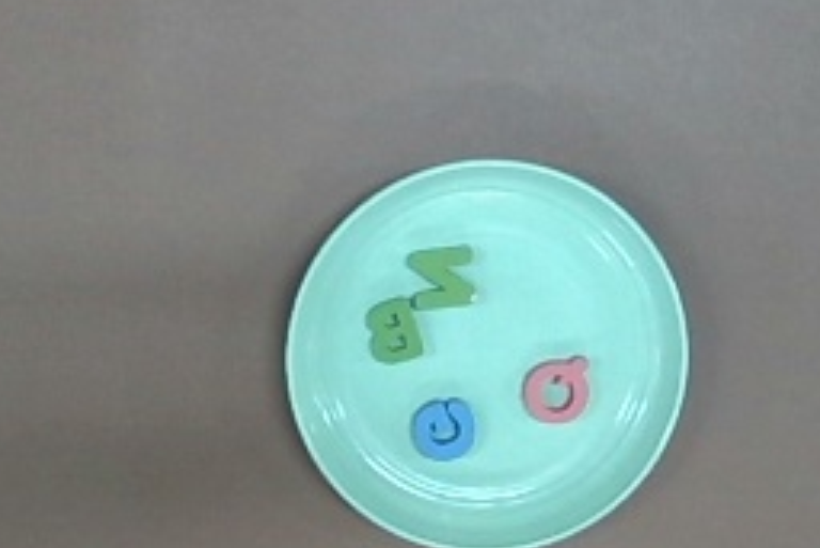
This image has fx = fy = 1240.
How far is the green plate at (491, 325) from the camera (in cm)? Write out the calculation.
True size ≈ 19.8 cm
Edge pixels: (286, 357), (687, 357)
Size in the image = 687 - 286 = 401 px
Distance = focal length · true size / size in the image = 1240 · 19.8 / 401 = 61.2 cm
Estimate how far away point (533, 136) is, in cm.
61.7
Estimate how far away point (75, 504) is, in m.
0.645
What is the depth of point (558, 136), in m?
0.617
